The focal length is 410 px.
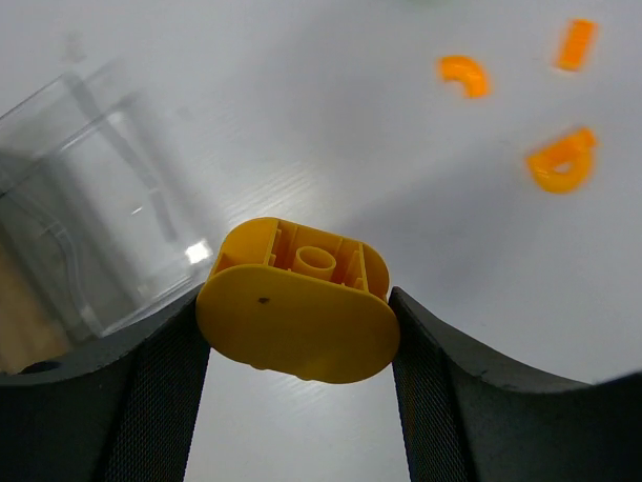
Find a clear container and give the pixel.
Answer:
(88, 222)

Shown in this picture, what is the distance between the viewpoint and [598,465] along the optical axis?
0.042 m

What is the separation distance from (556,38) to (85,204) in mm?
389

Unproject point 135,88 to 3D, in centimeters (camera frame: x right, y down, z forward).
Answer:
(-14.9, -12.1, 32.6)

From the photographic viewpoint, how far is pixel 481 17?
12.01 inches

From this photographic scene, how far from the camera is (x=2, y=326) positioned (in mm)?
305

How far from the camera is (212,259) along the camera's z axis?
33.2 centimetres

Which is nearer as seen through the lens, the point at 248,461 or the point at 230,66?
the point at 230,66

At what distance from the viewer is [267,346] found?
0.416 feet

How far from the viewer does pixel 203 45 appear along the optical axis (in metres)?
0.319

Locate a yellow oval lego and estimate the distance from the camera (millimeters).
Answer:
(298, 317), 122 millimeters

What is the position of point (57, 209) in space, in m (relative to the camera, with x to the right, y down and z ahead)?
(-0.220, -0.026, 0.338)

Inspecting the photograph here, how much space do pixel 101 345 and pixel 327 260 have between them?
0.067 meters

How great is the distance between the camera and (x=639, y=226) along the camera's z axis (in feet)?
1.019

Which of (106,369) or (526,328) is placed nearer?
(106,369)

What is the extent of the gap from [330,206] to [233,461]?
0.232m

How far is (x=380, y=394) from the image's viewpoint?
334 millimetres

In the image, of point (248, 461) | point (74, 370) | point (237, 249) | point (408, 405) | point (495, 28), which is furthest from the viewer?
point (248, 461)
